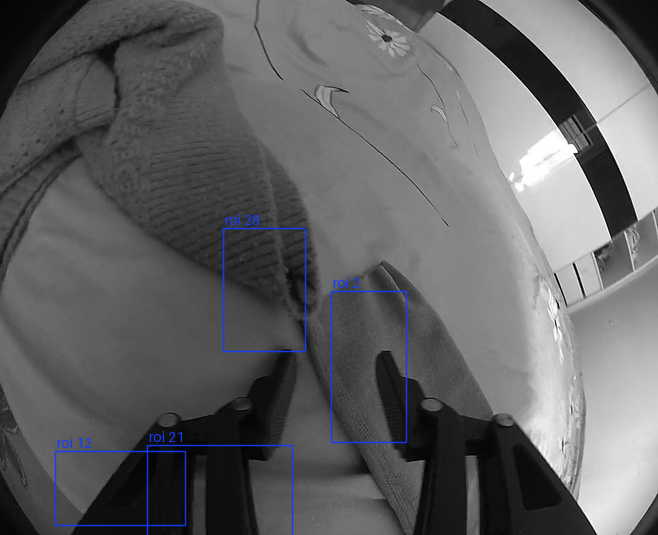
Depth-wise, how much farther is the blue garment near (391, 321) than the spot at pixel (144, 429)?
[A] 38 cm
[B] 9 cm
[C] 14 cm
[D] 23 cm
B
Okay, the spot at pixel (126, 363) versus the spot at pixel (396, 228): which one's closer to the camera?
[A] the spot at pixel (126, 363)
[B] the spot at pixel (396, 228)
A
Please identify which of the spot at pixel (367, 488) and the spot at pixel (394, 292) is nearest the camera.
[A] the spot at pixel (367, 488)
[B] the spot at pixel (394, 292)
A
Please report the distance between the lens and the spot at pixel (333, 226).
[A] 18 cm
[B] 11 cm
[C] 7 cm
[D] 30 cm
A
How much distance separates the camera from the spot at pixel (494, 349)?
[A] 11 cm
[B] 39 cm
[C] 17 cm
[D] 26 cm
D
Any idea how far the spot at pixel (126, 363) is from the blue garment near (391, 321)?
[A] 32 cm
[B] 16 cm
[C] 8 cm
B
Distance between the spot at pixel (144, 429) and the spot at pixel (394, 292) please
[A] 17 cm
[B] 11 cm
A
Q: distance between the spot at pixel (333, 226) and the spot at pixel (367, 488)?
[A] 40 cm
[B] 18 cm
B
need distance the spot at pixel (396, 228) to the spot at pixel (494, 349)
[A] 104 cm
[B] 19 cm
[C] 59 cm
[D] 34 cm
B
